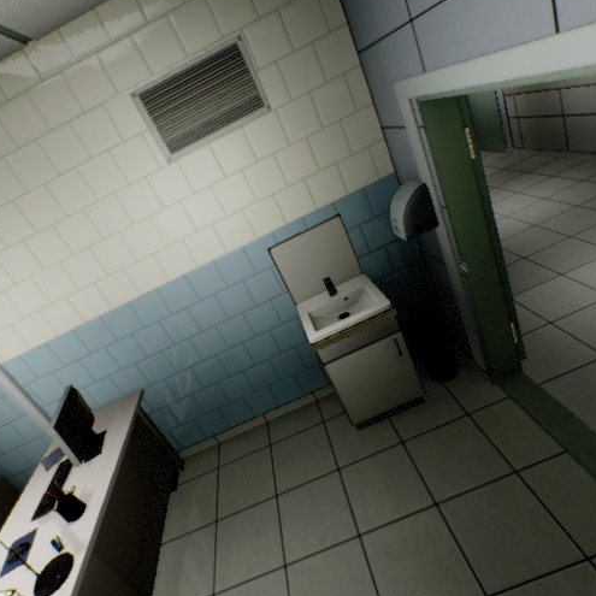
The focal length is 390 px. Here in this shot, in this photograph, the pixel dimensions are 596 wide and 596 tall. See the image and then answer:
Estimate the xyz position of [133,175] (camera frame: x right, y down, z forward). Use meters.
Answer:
(-1.14, -0.85, 2.57)

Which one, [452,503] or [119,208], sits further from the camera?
[119,208]

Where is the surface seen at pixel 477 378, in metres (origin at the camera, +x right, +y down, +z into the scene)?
(1.36, 0.61, 3.07)

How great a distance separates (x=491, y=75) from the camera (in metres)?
1.43

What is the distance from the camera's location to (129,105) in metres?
2.40

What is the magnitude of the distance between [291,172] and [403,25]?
112 cm

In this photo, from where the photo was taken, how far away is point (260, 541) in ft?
8.60

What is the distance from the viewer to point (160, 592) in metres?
2.58

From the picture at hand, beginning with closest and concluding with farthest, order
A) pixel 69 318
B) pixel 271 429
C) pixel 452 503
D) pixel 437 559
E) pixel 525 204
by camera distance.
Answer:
1. pixel 437 559
2. pixel 452 503
3. pixel 69 318
4. pixel 271 429
5. pixel 525 204

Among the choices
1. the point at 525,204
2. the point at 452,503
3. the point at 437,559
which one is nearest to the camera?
the point at 437,559

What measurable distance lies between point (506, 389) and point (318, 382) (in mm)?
1454

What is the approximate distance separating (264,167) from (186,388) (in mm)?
1963

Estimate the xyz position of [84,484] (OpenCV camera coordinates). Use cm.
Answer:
(-139, 121, 244)

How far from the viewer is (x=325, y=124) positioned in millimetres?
2649

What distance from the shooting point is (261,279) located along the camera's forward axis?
303 centimetres

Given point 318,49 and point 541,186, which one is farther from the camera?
point 541,186

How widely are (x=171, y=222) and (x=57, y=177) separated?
0.80 m

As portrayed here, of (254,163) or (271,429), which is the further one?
(271,429)

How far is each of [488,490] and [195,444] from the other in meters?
2.40

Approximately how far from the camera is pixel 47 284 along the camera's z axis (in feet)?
9.07

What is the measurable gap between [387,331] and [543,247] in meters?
2.53

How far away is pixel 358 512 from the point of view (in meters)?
2.54

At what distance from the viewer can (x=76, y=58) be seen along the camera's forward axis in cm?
225
